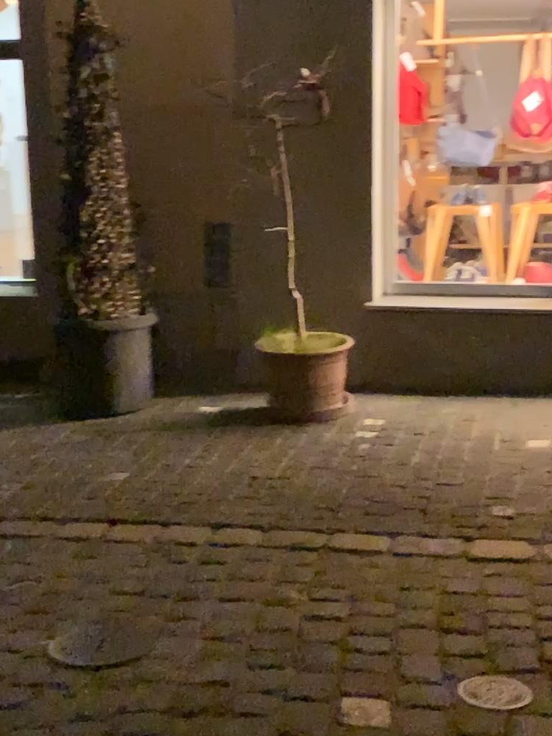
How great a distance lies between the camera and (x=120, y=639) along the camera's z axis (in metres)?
3.41

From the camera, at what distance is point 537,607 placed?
3.57 metres

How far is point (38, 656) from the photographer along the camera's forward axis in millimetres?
3307

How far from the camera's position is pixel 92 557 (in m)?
4.12

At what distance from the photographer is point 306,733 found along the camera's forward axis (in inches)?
111

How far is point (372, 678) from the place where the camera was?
3.12 m

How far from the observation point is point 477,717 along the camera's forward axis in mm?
2904
